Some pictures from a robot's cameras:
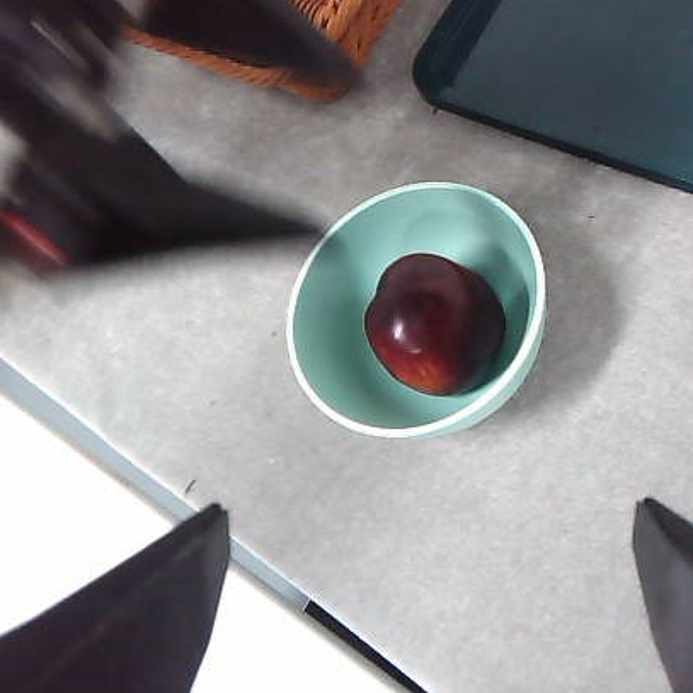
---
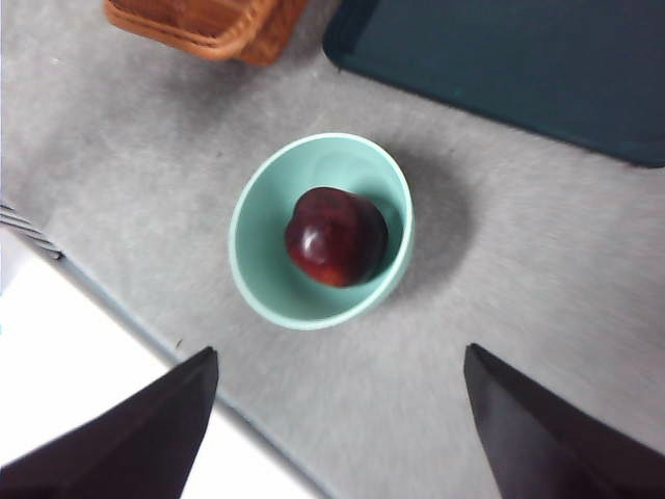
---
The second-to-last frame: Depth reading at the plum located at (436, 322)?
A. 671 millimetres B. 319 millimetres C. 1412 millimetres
B
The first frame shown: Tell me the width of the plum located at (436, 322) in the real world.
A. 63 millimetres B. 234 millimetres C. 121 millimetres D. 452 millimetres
A
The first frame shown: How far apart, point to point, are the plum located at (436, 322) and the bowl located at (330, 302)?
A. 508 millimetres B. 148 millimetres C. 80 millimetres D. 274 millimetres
C
